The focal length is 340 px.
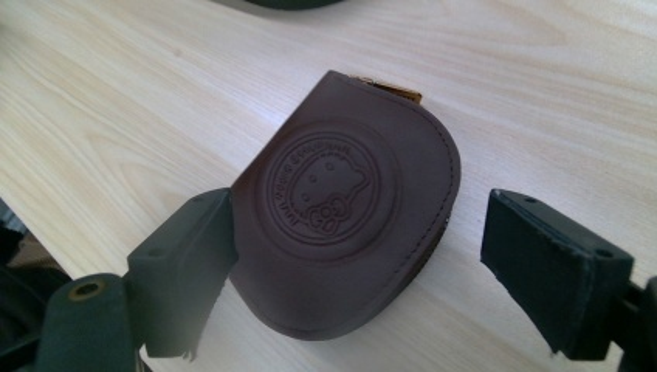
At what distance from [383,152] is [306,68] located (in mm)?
82

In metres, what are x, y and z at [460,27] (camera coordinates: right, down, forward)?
(0.068, -0.081, 0.172)

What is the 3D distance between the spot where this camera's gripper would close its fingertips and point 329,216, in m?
0.028

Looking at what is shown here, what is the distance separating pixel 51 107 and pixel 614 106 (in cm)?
34.0

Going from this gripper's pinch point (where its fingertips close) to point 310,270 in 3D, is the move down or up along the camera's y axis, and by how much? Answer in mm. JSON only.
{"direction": "down", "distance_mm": 27}

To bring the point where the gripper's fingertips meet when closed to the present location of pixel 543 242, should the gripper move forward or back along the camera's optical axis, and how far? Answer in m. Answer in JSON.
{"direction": "back", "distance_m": 0.039}

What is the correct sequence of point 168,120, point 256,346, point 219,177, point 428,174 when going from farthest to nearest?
point 168,120 > point 219,177 > point 256,346 > point 428,174

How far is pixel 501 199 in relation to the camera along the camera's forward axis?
0.089 meters

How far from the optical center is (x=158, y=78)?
221 millimetres

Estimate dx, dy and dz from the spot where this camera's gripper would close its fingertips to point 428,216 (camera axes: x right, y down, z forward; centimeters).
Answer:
(2.9, 0.5, 1.6)

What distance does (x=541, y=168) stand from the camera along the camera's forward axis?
5.75 inches

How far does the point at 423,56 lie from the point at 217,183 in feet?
0.426

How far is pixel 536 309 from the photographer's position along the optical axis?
77 millimetres

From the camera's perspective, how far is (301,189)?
145 millimetres

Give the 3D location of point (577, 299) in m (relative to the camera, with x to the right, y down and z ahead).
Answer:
(0.048, 0.022, 0.065)

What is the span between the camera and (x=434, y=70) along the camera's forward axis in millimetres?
170

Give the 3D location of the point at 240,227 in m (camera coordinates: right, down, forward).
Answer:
(-0.038, 0.018, 0.148)

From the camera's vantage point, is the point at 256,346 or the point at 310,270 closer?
the point at 310,270

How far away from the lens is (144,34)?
0.236 meters

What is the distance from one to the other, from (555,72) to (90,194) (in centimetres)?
26.8

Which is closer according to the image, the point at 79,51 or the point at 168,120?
the point at 168,120

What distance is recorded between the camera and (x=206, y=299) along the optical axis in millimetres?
78

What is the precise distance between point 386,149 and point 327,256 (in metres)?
0.050

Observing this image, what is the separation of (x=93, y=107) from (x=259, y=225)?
0.571 feet

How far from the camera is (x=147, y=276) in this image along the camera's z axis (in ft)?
0.208

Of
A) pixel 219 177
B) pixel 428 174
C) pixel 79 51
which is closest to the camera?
pixel 428 174
